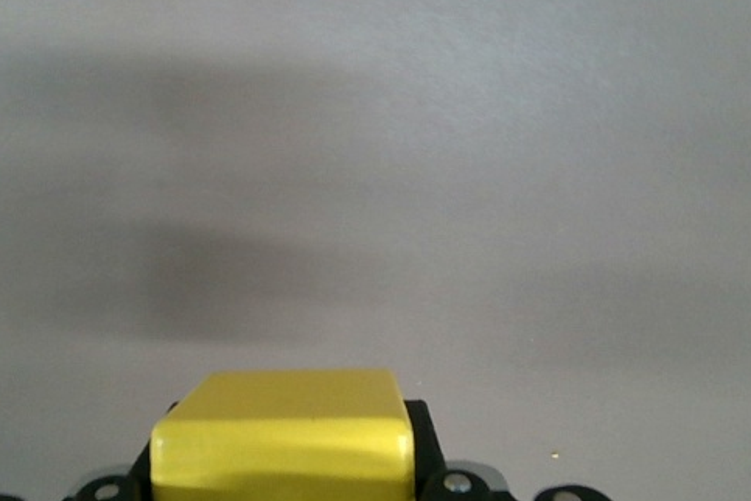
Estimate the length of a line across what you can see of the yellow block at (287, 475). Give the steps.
Real size ≈ 5.1 cm
Edge pixels: (151, 475), (412, 475)
Size in the image = 412 - 151 = 261 px
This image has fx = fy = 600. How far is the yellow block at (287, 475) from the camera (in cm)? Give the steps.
Depth = focal length × real size / size in the image = 600 × 5.1 / 261 = 11.7 cm
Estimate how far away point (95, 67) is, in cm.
28.2
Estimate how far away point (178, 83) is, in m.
0.285
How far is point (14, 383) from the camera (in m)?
0.317
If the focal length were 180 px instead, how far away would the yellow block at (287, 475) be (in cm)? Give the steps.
Depth = focal length × real size / size in the image = 180 × 5.1 / 261 = 3.5 cm
